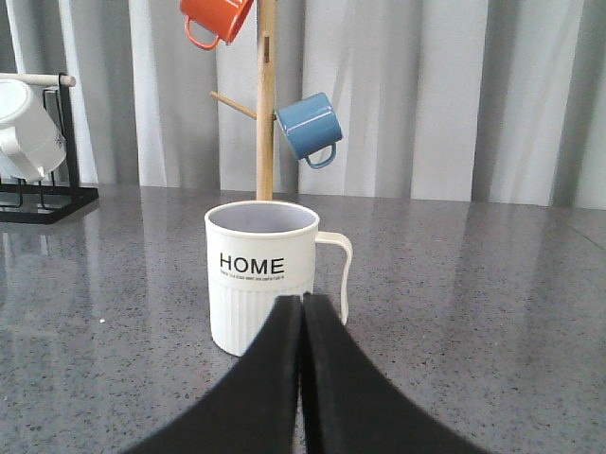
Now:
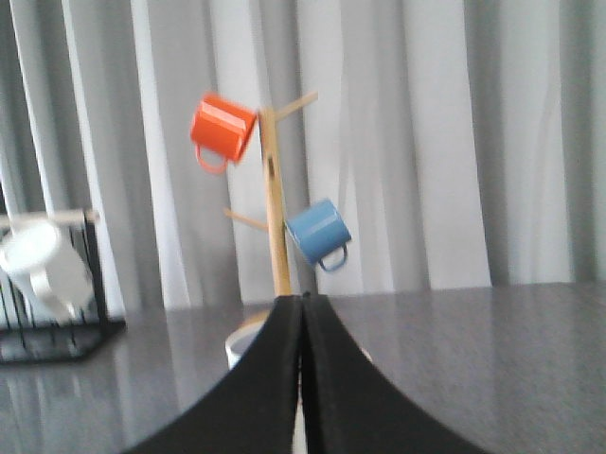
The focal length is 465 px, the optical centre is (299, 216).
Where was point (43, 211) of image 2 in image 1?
[13, 69]
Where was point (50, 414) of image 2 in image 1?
[15, 266]
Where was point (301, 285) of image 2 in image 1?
[283, 180]
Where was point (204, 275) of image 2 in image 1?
[183, 159]
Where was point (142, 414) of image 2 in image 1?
[109, 275]
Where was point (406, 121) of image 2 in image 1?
[415, 16]
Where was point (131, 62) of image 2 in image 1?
out of view
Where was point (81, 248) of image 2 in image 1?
[54, 111]
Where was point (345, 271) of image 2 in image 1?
[329, 170]
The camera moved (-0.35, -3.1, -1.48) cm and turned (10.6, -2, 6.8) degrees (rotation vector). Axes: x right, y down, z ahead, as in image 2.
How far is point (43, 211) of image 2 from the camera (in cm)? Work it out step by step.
Same point in image 1: (13, 69)
Lens distortion: small
Corrected for the turn = (13, 69) rotated by (-10.6, 2, -6.8) degrees = (34, 193)
Disparity in y = 193 - 211 = -18 px
Pixels from centre = 193 - 216 = -23 px
Depth = (focal length × move down - pixels from centre × move ahead) / disparity = (465 × (-3.1) - (-23) × (-1.48)) / (-18) = (-1441.5 - 34.04) / (-18) = -1475.54 / (-18) = 82.0 cm
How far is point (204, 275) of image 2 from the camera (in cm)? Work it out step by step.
Same point in image 1: (183, 159)
Lens distortion: small
Corrected for the turn = (183, 159) rotated by (-10.6, 2, -6.8) degrees = (200, 258)
Disparity in y = 258 - 275 = -17 px
Pixels from centre = 258 - 216 = 42 px
Depth = (focal length × move down - pixels from centre × move ahead) / disparity = (465 × (-3.1) - 42 × (-1.48)) / (-17) = (-1441.5 - (-62.16)) / (-17) = -1379.34 / (-17) = 81.1 cm
